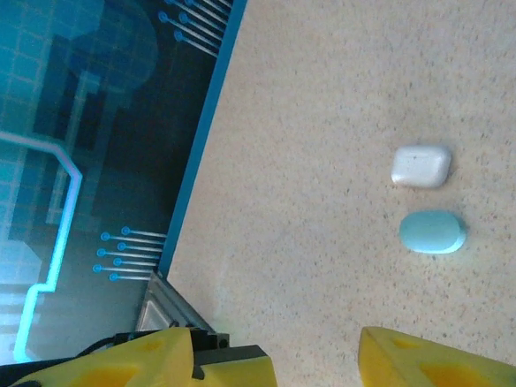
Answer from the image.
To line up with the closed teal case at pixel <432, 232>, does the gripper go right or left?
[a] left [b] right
b
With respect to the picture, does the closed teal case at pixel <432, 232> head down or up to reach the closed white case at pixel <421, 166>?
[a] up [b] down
a
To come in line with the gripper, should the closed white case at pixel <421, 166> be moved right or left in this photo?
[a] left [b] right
a
